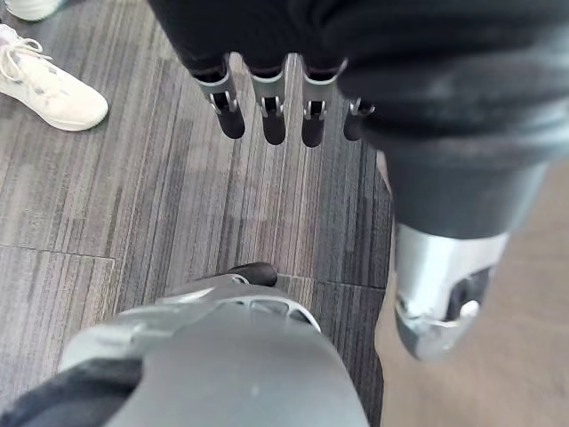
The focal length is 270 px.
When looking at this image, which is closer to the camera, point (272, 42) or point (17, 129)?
point (272, 42)

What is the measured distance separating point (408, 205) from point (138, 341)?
0.14 metres

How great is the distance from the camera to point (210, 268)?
585mm

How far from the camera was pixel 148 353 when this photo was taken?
12.4 cm

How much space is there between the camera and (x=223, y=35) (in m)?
0.07

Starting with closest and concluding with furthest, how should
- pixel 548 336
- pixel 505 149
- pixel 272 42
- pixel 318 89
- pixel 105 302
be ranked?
pixel 505 149, pixel 272 42, pixel 318 89, pixel 548 336, pixel 105 302

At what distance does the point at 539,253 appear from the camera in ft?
0.66

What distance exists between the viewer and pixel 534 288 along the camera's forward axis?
0.657ft

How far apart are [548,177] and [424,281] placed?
0.688ft

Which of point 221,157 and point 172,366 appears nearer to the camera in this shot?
point 172,366

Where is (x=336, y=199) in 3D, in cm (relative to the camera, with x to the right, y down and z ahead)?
(10.8, -5.1, 65.0)

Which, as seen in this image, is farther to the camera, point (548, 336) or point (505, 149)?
point (548, 336)

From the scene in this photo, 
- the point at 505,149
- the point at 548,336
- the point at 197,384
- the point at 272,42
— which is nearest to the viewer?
the point at 505,149

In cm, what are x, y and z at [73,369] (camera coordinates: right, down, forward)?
(-9.4, 6.4, 11.5)

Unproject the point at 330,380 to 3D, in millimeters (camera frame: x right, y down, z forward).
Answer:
(19, 79, 133)

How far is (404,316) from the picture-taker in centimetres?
7.7

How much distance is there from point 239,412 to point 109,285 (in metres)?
0.59

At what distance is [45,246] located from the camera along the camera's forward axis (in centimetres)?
55.4

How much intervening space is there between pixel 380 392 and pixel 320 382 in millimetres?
546

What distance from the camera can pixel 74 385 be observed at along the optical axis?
0.10m

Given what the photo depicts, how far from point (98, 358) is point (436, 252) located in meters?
0.15

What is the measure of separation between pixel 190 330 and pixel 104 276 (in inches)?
21.01

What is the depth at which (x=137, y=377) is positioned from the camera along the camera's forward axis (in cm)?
10.8
